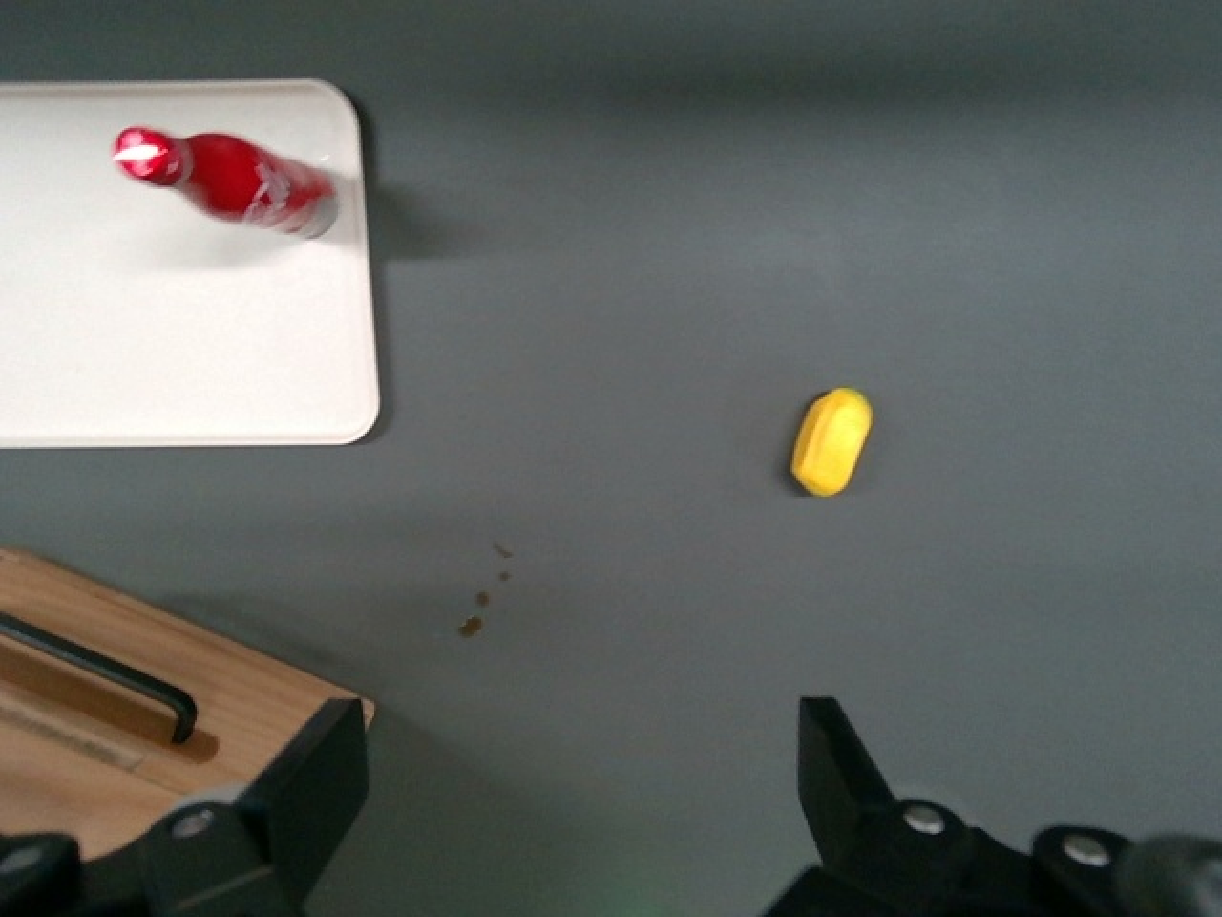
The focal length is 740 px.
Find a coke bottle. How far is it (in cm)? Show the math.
Position in the image: (233, 182)
Edges: (210, 213), (239, 138)
Size in pixels = √((239 - 210)² + (213 - 138)²) = 80 px
Real size ≈ 4.9 cm
Depth = focal length × real size / size in pixels = 740 × 4.9 / 80 = 45.3 cm
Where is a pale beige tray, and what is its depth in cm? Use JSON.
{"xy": [172, 344], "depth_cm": 57.0}
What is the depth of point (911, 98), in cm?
53.4
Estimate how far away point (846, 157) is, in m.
0.542
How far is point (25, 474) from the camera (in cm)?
59.2
